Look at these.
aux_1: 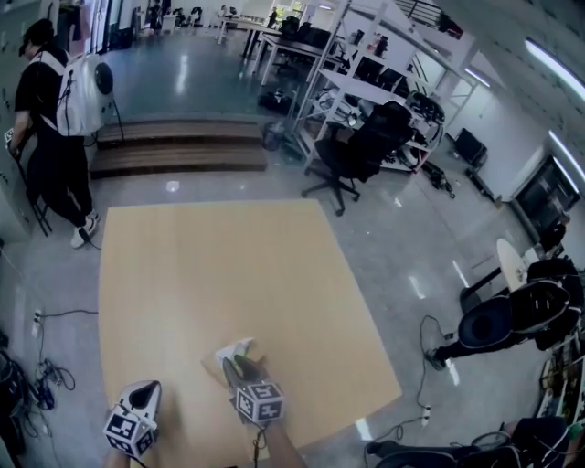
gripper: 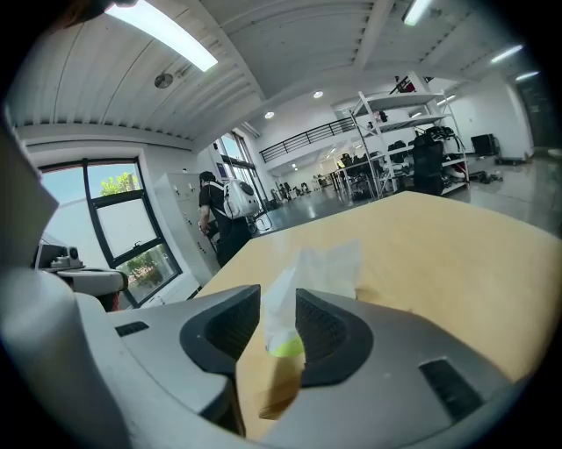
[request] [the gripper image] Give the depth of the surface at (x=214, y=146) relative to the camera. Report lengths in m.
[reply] 3.12
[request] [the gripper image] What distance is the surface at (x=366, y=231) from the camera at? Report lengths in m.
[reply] 0.41
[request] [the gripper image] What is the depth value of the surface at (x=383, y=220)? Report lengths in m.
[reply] 0.41
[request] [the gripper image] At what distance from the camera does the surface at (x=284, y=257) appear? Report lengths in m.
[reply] 0.47
